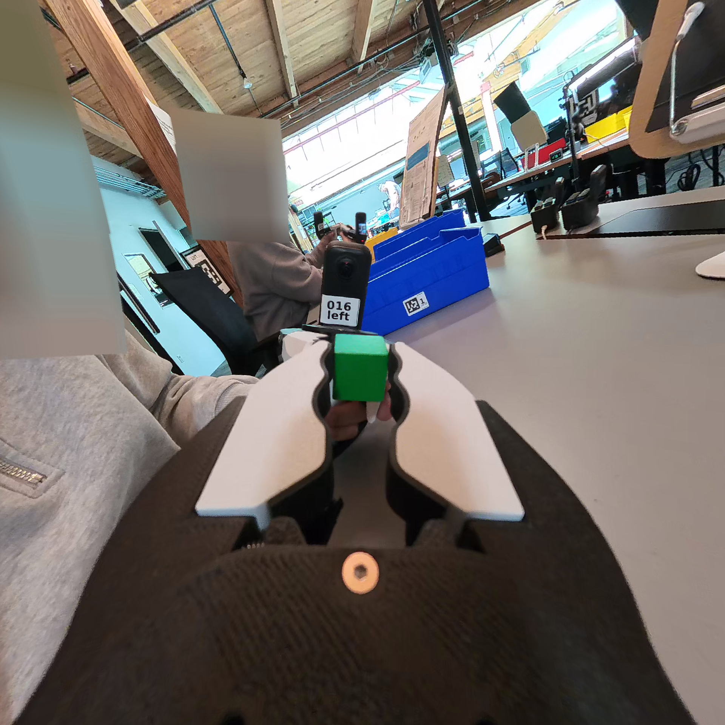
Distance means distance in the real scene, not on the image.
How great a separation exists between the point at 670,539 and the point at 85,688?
21.4 centimetres

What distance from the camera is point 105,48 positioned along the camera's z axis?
145.1 centimetres

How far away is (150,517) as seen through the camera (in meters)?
0.062

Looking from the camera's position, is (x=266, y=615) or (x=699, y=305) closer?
(x=266, y=615)

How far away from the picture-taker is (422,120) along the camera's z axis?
1272 millimetres

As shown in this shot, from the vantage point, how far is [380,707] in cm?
3.8

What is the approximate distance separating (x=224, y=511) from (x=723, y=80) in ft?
1.404

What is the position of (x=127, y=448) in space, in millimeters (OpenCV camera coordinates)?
(-194, 71, 250)

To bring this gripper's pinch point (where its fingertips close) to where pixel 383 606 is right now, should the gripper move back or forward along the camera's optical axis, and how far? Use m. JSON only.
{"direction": "back", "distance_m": 0.099}

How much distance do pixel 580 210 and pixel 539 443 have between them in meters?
0.587

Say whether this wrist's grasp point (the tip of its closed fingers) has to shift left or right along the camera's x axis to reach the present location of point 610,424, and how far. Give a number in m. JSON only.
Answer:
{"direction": "right", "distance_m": 0.171}

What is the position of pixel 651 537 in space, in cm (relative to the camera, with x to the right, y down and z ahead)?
(14.0, 8.5, 14.7)

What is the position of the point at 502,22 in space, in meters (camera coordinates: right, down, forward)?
(2.301, -5.578, 4.990)

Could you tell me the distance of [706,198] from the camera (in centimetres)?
46.9

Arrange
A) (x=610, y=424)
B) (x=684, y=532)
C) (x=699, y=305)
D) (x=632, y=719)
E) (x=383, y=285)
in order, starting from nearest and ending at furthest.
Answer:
(x=632, y=719) → (x=684, y=532) → (x=610, y=424) → (x=699, y=305) → (x=383, y=285)

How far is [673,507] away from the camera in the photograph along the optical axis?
6.06 inches

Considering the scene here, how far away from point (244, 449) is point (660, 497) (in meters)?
0.210

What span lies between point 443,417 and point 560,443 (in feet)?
0.573

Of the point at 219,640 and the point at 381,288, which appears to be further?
the point at 381,288

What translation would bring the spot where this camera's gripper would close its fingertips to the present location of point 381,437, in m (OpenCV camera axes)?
(0.019, 0.083, 0.163)

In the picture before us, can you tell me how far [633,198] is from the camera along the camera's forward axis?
1.997 meters

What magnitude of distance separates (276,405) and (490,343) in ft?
1.120

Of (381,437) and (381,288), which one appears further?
(381,288)

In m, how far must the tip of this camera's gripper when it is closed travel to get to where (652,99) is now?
0.389

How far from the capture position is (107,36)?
1.467m

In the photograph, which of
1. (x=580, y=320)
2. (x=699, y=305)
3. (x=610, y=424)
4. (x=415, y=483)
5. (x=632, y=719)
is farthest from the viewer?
(x=580, y=320)

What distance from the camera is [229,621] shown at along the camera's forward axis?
45mm
